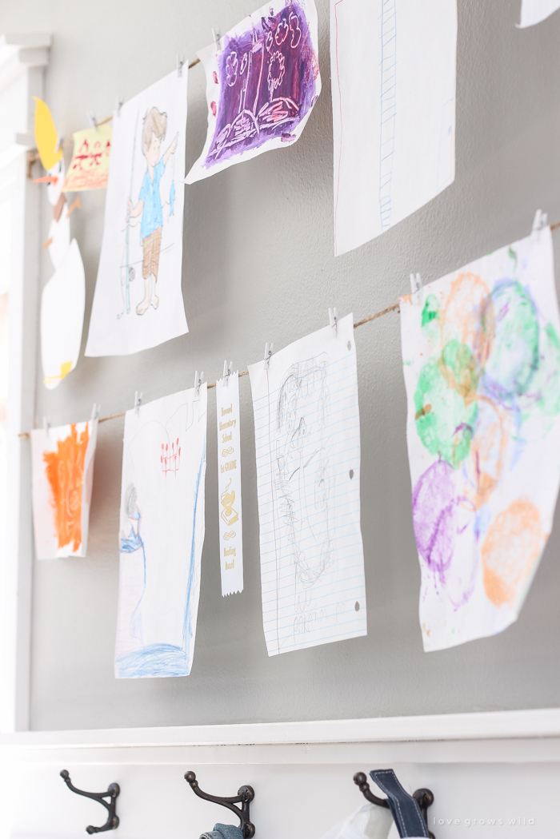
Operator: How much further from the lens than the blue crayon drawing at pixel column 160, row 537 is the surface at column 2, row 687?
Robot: ~0.22 m
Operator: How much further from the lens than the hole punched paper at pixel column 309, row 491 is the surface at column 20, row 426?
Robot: ~0.42 m
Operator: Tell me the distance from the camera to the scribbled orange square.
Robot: ~1.51 m
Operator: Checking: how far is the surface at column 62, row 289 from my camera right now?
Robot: ~1.60 m
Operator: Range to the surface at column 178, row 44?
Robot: ~1.49 m
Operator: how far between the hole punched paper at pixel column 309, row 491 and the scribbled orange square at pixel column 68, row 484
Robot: ~0.40 m
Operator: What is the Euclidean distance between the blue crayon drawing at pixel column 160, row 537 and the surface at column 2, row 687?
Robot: ~0.36 m
